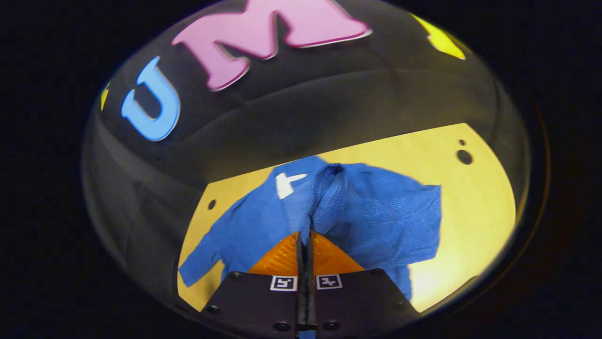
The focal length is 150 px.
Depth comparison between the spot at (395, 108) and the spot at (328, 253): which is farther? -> The spot at (395, 108) lies farther out.
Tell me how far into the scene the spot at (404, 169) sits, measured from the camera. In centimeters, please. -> The spot at (404, 169) sits about 30.5 cm away.
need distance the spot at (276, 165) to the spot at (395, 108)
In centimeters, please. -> The distance is about 45.8 cm.
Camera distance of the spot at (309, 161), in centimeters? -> The camera is 45.3 cm from the spot at (309, 161).
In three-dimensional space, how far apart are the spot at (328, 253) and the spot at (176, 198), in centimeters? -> About 82.7 cm, straight-line.
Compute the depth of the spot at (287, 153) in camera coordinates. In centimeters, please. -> The camera is 50.4 cm from the spot at (287, 153).
